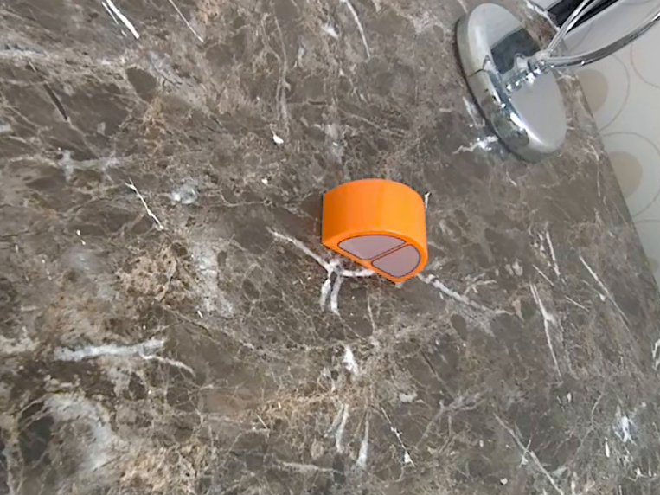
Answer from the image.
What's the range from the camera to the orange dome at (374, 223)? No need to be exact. The depth is 0.32 metres.
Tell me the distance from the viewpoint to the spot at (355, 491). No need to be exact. Estimated at 0.28 metres.
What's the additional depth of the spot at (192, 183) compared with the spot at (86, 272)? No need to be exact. The spot at (192, 183) is farther by 0.05 metres.
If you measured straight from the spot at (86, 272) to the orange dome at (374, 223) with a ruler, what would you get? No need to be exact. 0.16 metres or so.
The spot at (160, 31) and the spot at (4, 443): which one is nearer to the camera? The nearer one is the spot at (4, 443).
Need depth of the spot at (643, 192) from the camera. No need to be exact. I'd say 0.80 metres.
